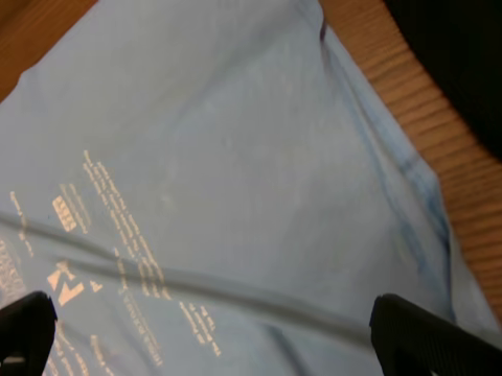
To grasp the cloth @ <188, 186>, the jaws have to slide left.
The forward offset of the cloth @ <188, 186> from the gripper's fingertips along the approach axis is 21.6 cm.
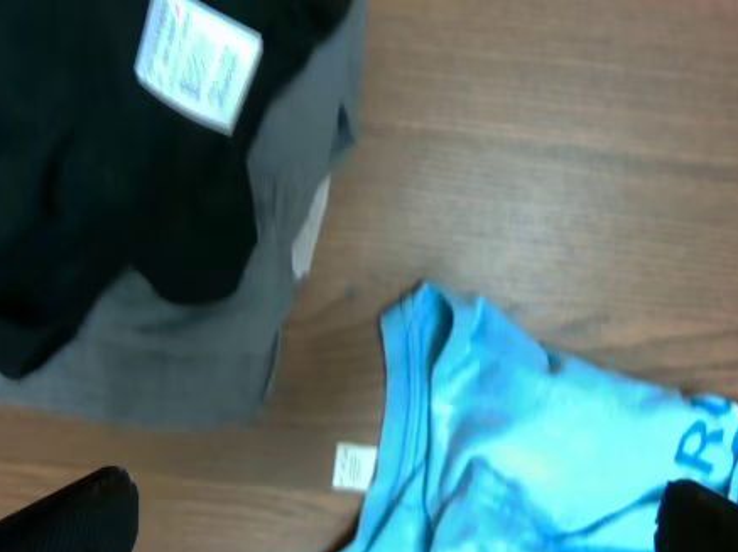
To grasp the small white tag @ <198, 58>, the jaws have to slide left.
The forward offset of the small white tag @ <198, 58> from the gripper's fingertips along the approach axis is 8.5 cm.
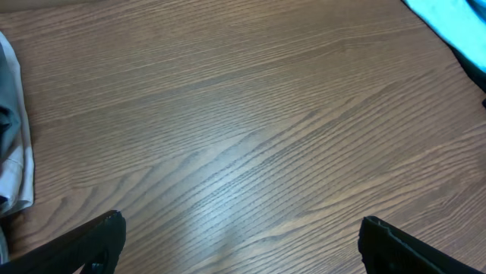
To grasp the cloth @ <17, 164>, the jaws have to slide left.
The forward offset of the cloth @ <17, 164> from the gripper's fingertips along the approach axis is 12.8 cm.
